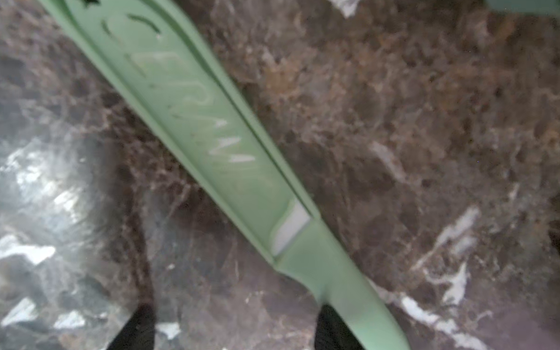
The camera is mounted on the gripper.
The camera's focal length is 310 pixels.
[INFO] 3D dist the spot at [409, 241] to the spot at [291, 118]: 6 cm.
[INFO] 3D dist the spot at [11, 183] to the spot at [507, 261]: 16 cm.
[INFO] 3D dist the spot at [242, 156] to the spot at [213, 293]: 4 cm.
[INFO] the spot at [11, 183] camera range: 6 cm.
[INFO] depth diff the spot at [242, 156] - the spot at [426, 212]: -3 cm.
